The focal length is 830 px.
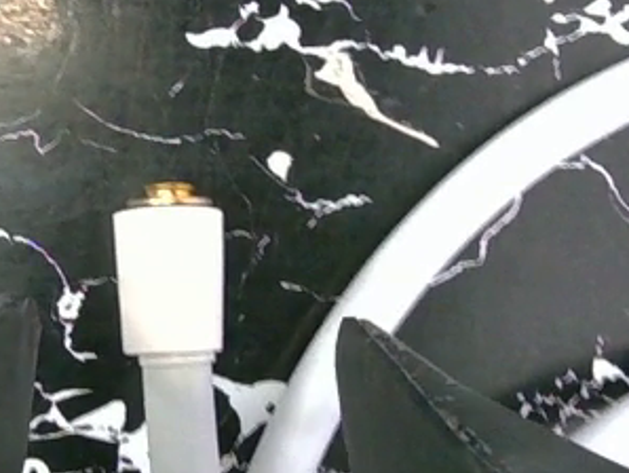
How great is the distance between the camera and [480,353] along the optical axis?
0.208 meters

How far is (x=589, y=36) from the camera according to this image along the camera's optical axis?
218mm

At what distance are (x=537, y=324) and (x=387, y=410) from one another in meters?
0.115

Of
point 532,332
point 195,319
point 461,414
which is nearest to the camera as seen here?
point 461,414

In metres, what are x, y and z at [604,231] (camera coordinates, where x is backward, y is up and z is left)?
(-0.219, 0.001, -0.071)

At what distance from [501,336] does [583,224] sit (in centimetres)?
3.5

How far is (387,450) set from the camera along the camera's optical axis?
0.107 meters

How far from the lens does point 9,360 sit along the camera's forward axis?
4.95 inches

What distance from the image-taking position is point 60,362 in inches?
7.01

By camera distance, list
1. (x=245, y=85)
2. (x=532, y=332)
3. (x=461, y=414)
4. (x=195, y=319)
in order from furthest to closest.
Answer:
1. (x=532, y=332)
2. (x=245, y=85)
3. (x=195, y=319)
4. (x=461, y=414)

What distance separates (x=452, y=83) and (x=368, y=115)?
2.3 cm

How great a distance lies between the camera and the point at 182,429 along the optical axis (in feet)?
0.552

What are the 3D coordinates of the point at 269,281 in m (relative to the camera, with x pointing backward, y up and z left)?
(-0.193, -0.010, 0.011)

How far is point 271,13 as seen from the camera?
0.193 m

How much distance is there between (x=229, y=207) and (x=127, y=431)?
0.056 metres

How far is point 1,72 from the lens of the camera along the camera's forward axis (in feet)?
0.572

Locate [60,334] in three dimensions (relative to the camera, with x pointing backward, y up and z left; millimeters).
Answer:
(-178, -22, 56)

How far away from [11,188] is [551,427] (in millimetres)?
142

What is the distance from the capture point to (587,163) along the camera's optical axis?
218 mm

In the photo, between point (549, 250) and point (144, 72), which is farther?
point (549, 250)

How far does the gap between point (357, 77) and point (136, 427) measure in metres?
0.096

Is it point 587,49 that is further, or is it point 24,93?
point 587,49

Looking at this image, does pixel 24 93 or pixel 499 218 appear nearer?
pixel 24 93
